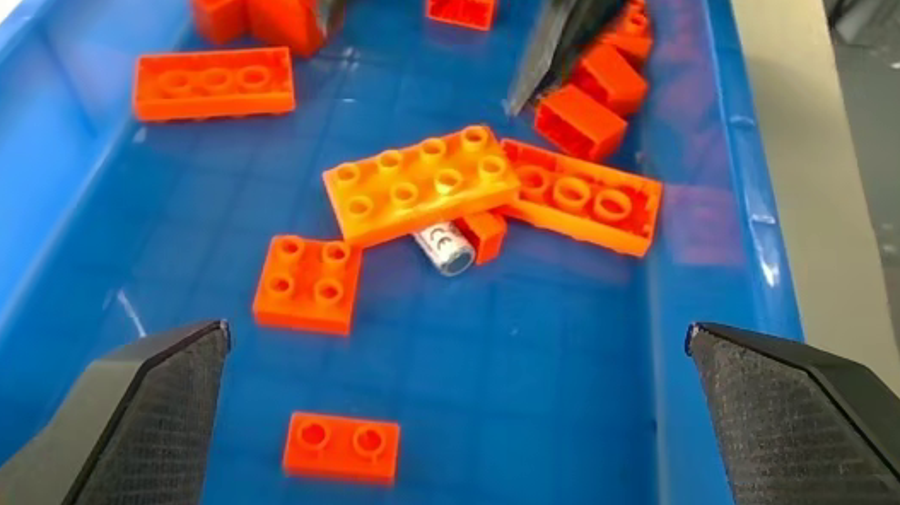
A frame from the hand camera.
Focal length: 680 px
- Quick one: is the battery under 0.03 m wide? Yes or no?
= Yes.
